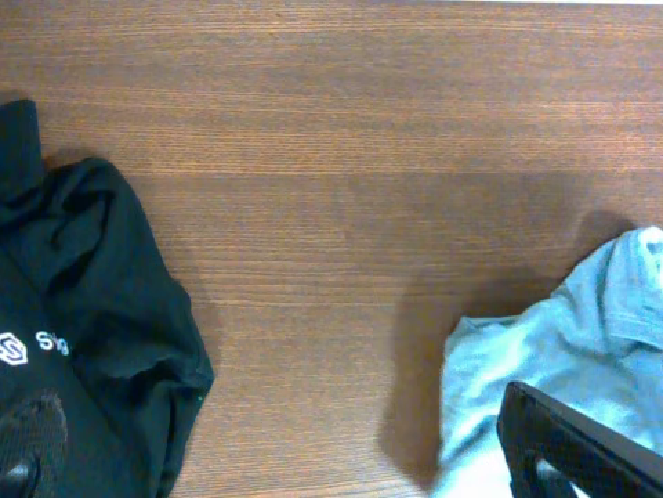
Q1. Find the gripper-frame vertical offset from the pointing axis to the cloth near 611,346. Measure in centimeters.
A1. Down: 13.9cm

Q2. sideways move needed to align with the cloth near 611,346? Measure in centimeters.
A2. Right: 24.4cm

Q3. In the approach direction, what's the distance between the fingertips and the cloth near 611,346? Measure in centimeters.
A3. About 19.7cm

